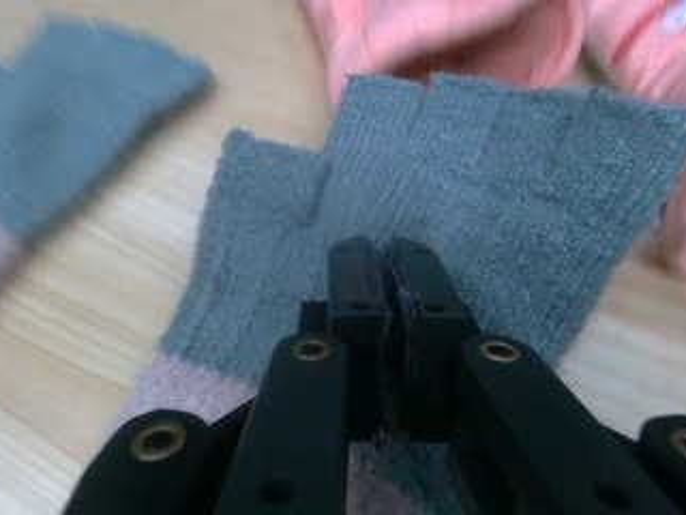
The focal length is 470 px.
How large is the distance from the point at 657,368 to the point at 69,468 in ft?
0.59

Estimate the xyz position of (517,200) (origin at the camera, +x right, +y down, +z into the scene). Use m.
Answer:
(0.036, -0.012, 0.098)

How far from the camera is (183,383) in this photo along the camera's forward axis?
0.379 feet

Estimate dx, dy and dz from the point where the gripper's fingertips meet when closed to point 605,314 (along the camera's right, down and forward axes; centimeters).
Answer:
(8.1, 1.3, 4.4)

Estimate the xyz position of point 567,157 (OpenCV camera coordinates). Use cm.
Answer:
(4.6, -2.0, 9.7)

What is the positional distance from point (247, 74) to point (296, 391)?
7.28 inches

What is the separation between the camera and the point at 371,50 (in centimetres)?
15.5

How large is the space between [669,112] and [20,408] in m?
0.18

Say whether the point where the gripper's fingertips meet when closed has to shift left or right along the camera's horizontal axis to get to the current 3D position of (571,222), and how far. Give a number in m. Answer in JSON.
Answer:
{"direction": "right", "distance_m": 0.039}

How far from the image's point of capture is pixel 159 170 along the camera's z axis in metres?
0.18

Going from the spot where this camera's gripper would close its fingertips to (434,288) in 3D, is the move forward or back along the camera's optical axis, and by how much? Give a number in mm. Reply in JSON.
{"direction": "back", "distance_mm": 32}

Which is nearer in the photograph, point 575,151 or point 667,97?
point 575,151

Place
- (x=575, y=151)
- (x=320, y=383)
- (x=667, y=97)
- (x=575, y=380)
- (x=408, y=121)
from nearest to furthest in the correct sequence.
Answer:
(x=320, y=383), (x=575, y=151), (x=408, y=121), (x=575, y=380), (x=667, y=97)

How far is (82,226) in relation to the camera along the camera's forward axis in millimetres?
170

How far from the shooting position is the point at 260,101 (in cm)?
20.3

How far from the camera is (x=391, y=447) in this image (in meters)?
0.08

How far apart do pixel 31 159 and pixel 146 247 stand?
55mm

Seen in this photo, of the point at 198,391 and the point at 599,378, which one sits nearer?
the point at 198,391

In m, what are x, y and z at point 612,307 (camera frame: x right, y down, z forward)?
(0.090, 0.017, 0.158)

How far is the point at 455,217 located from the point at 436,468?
0.05 meters

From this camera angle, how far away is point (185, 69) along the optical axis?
0.644ft

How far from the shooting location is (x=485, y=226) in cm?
9.8

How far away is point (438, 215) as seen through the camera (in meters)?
0.10

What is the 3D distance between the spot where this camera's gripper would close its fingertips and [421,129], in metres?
0.04

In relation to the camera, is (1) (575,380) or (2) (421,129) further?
(1) (575,380)

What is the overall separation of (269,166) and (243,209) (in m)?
0.01

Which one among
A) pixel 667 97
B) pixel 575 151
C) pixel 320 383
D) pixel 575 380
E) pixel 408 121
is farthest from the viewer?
pixel 667 97
